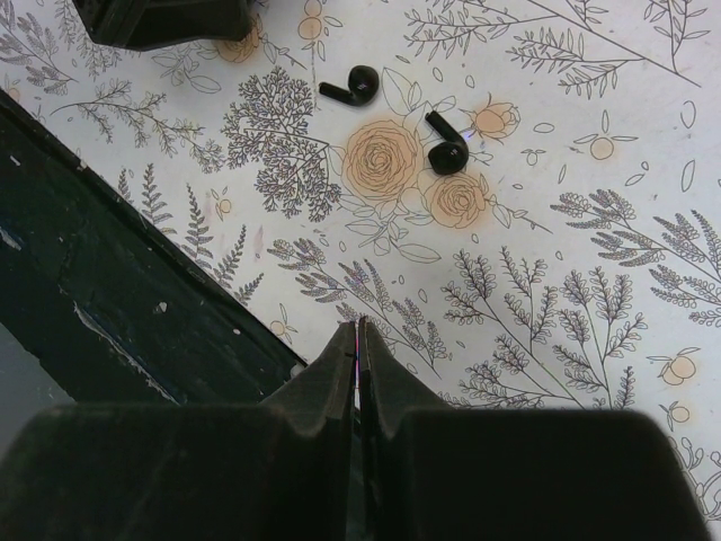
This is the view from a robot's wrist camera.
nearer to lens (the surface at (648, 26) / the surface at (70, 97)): the surface at (648, 26)
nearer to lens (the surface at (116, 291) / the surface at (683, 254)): the surface at (683, 254)
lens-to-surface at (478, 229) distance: 206 millimetres
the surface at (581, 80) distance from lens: 189 millimetres
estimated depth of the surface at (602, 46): 186 millimetres
